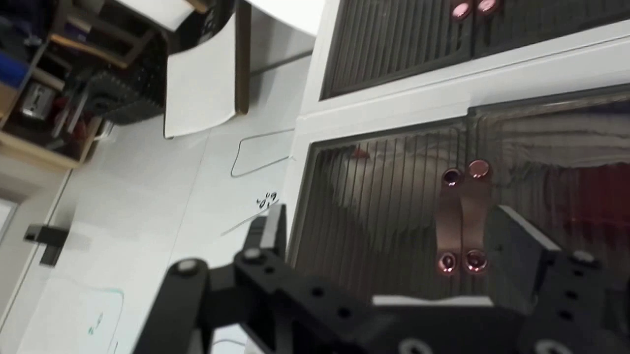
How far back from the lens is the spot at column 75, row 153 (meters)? 2.131
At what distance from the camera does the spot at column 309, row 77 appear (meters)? 0.536
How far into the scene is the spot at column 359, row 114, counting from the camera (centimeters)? 44.3
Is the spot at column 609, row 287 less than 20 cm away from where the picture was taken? Yes.
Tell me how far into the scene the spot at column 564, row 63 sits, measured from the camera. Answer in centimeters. 31.8
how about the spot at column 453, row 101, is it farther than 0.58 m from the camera No.
